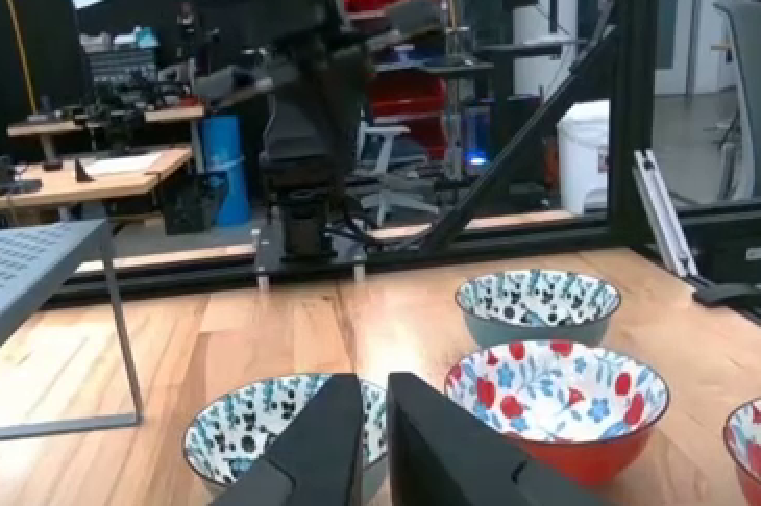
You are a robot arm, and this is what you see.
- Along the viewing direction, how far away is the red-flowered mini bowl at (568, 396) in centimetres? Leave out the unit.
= 42.5
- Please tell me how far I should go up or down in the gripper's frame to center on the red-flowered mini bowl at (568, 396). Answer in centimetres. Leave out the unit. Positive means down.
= 15.2
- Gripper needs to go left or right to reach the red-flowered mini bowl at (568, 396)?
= right
